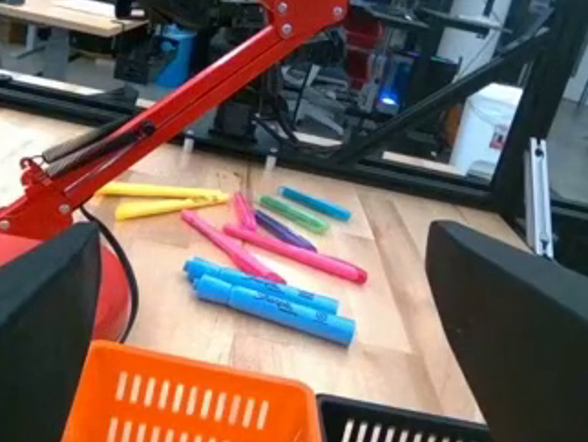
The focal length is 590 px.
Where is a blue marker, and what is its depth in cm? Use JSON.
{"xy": [318, 324], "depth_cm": 42.2}
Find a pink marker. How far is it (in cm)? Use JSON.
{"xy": [318, 262], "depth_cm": 52.5}
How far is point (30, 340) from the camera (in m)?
0.074
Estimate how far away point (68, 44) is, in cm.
226.3
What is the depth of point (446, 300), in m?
0.099
